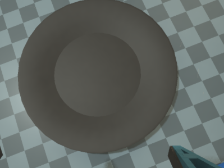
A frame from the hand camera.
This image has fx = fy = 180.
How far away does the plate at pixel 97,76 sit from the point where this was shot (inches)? 11.0
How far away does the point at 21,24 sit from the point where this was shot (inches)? 12.0
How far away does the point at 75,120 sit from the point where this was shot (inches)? 10.2
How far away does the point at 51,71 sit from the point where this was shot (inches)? 11.0
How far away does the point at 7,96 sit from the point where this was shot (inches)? 10.9
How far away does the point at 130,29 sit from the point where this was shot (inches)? 11.5
